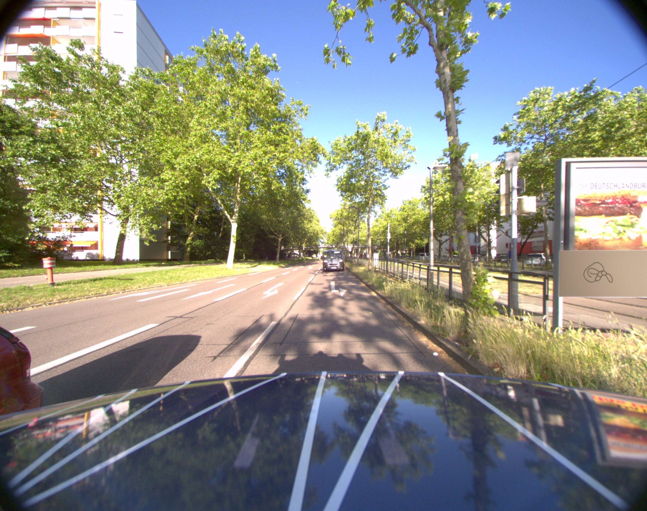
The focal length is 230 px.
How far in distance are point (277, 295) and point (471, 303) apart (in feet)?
25.3

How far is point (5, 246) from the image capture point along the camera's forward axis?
44.2ft

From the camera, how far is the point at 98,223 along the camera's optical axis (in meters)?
34.0

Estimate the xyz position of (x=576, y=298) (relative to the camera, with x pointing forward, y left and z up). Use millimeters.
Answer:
(3180, -3528, -560)

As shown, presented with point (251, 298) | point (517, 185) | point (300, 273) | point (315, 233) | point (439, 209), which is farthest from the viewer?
point (315, 233)

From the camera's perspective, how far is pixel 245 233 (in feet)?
149

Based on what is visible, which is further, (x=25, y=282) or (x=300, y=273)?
(x=300, y=273)

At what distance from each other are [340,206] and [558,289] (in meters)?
25.1

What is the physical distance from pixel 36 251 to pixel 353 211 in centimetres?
2710

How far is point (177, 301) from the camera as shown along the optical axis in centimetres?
912

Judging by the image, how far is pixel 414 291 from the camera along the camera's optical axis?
7803mm

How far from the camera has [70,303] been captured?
8687mm

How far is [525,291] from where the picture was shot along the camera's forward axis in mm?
3865

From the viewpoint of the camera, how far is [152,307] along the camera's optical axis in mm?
8212

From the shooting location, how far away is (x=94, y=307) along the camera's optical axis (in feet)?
27.3

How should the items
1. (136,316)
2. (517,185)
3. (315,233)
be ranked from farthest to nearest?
(315,233)
(136,316)
(517,185)

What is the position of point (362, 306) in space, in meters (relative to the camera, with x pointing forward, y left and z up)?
(7.44, -1.24, -1.57)

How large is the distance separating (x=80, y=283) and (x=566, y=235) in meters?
17.7

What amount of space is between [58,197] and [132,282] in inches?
321

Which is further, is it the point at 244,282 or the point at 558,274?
the point at 244,282

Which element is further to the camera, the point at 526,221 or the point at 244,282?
the point at 244,282

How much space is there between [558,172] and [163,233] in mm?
42887

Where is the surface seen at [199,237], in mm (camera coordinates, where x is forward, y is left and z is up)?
(39453, 21698, 3473)
